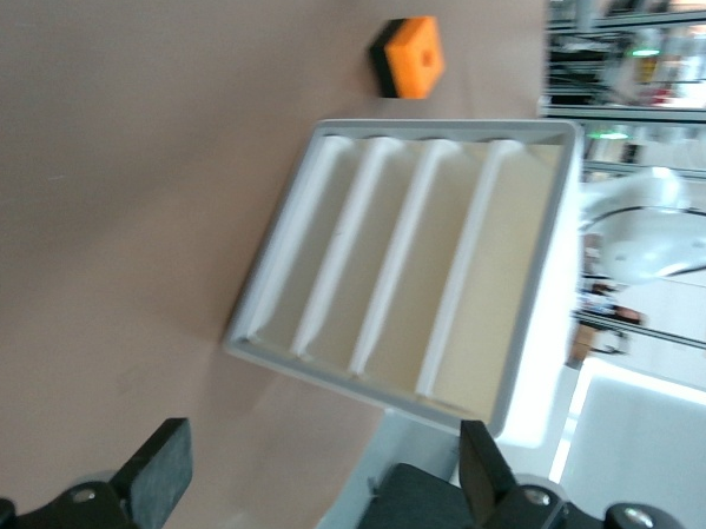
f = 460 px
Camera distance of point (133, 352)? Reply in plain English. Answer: Somewhere near 402 millimeters.
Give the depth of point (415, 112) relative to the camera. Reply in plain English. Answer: Around 742 millimeters.
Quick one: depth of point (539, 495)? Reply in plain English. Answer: I'd estimate 101 millimeters.
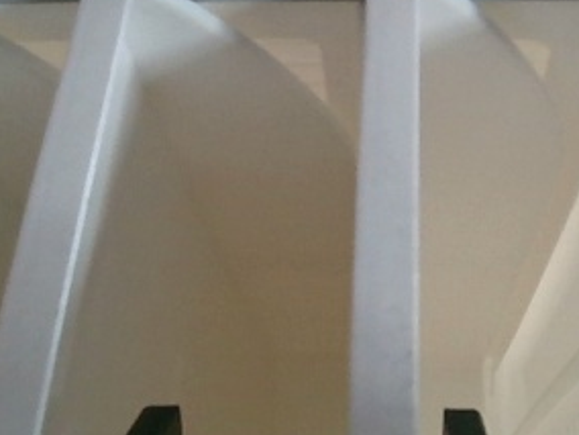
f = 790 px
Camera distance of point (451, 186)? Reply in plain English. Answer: Somewhere near 252 millimeters.
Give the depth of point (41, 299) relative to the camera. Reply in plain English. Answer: Around 153 millimeters.
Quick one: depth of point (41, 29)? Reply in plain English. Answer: I'd estimate 207 millimeters.
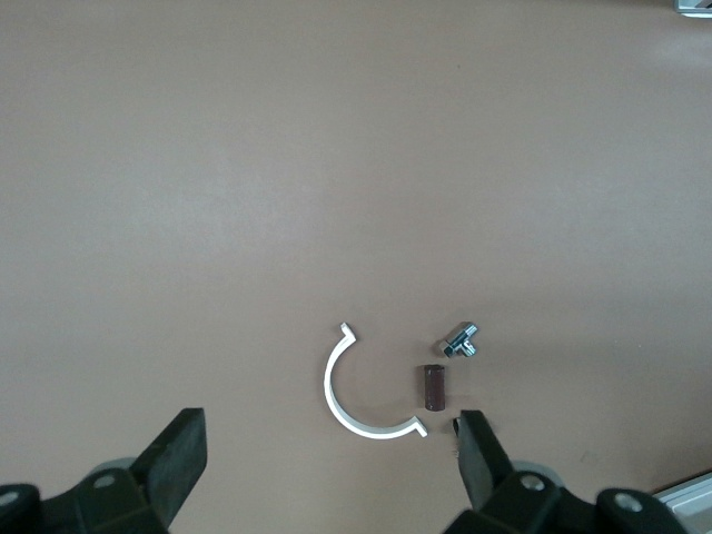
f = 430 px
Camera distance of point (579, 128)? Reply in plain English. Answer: Somewhere near 616 millimeters.
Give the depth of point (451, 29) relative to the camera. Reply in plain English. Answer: Around 611 millimeters.
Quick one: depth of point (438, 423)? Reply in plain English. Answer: I'd estimate 641 millimeters.
